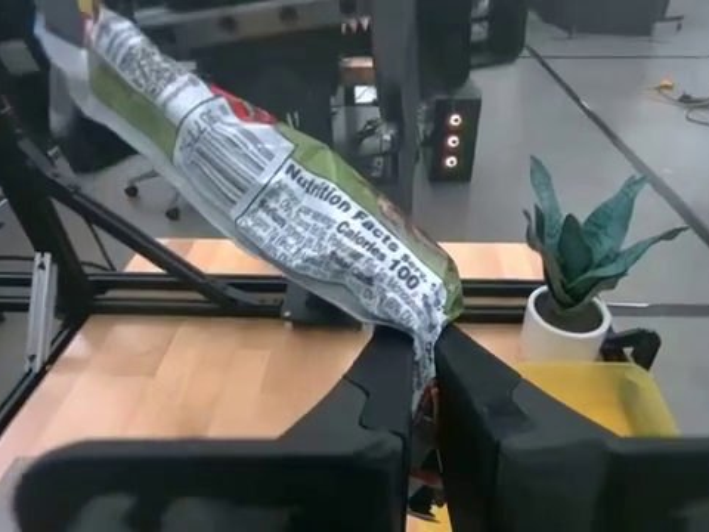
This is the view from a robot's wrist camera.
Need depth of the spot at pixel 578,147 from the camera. It's 121.2 inches away.
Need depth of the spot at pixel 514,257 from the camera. It's 30.1 inches away.
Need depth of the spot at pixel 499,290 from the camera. It's 26.8 inches away.
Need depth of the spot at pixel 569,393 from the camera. It's 21.5 inches away.
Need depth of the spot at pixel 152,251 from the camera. It's 25.0 inches away.
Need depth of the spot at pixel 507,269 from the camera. It's 29.2 inches away.
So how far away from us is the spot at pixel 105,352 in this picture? Around 25.5 inches.
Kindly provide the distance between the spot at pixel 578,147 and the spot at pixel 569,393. The distance is about 116.8 inches.
